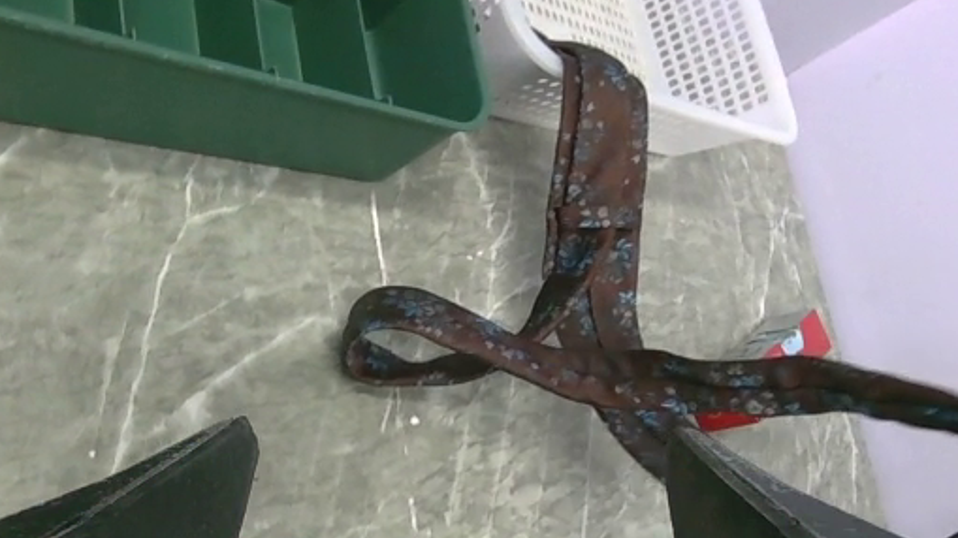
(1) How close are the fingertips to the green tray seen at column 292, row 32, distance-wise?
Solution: Distance is 14.1 inches.
